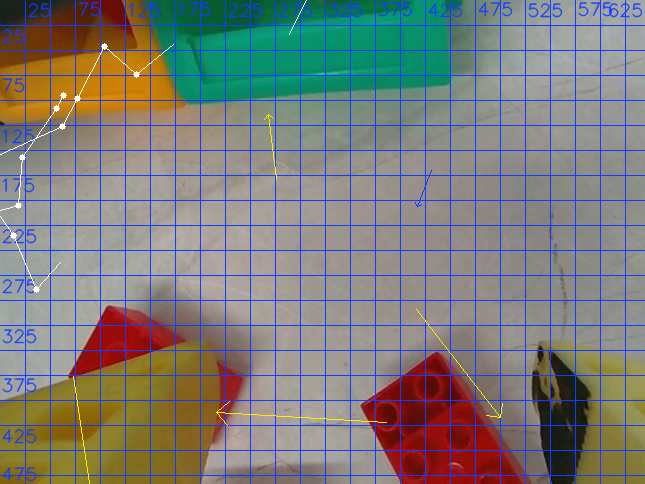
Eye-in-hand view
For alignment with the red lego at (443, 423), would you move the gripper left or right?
Right.

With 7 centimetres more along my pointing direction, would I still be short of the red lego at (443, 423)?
No.

